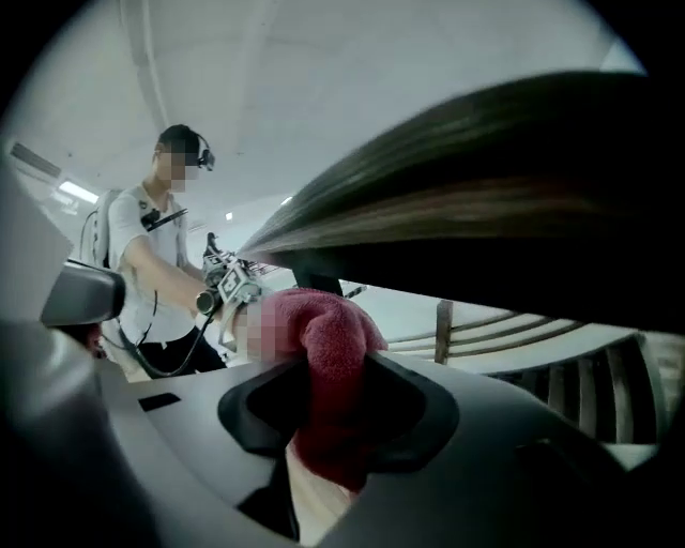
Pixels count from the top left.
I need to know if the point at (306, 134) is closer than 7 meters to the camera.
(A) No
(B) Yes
(B)

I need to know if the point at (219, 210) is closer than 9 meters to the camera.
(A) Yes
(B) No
(A)

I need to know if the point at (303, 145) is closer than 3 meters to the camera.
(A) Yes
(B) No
(B)

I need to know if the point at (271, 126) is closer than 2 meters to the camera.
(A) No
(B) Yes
(A)

